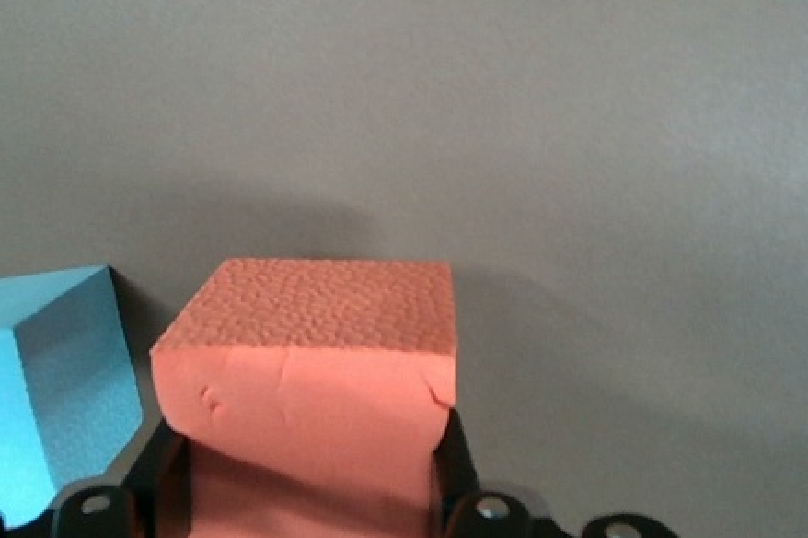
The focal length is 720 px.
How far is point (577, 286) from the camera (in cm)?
23.3
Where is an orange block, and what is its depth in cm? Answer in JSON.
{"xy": [304, 373], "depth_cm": 13.2}
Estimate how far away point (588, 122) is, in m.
0.223
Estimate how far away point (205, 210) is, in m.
0.241
